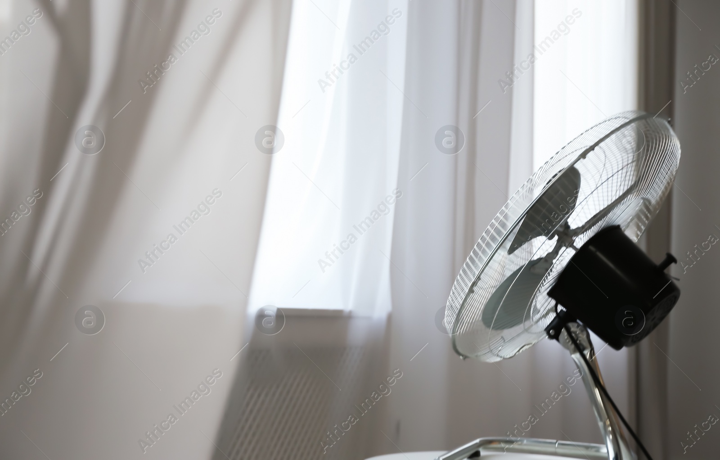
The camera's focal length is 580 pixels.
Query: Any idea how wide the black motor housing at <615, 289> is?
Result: 150 mm
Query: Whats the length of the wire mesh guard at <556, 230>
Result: 426 mm
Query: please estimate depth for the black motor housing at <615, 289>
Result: 778 mm
